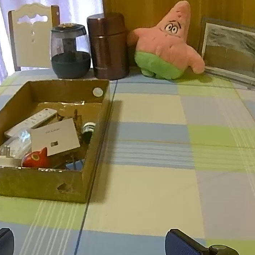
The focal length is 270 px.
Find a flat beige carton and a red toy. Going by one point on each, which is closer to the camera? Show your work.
Flat beige carton: at (56, 136), depth ≈ 48.1 cm
Red toy: at (35, 158), depth ≈ 40.6 cm
Depths: 40.6 < 48.1
Closer to the camera: red toy
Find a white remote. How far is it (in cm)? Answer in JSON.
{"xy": [33, 120], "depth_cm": 58.9}
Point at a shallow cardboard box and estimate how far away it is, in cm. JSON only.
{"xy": [26, 182], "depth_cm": 40.7}
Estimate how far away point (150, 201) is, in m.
0.399
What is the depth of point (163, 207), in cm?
38.6
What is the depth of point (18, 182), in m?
0.411
